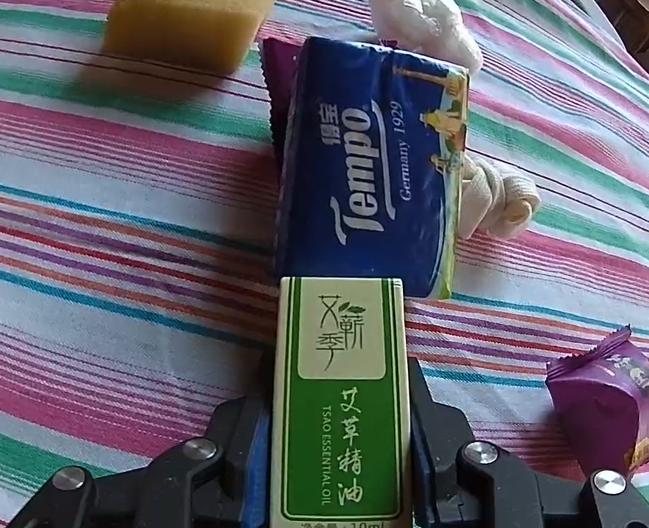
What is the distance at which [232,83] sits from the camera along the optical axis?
0.171 metres

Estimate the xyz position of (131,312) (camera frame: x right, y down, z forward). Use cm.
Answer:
(-5.7, 1.4, 12.0)

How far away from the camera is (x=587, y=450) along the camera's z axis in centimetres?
12.5

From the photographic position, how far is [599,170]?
22.2 cm

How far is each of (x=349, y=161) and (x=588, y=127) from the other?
0.716 feet

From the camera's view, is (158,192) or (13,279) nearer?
(13,279)

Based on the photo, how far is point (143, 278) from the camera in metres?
0.125

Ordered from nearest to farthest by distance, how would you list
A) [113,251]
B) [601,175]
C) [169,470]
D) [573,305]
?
[169,470], [113,251], [573,305], [601,175]

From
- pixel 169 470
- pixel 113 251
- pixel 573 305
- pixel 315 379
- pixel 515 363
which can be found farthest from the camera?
pixel 573 305

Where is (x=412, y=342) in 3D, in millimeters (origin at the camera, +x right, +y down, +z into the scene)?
(29, 26, 140)

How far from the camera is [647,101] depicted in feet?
1.012

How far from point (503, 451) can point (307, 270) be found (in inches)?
2.61

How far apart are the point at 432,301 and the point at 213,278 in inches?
2.94

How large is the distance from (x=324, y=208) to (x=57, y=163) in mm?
100

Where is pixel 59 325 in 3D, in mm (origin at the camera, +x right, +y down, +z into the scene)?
(-78, 18, 111)

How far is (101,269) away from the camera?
0.401 feet

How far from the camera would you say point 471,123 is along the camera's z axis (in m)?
0.200

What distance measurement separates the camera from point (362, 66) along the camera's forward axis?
115 mm

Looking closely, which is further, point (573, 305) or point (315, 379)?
point (573, 305)

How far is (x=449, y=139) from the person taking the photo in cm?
12.1

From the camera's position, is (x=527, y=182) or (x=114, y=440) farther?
(x=527, y=182)

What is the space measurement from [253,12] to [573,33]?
1.020 ft

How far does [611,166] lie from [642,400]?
6.95 inches
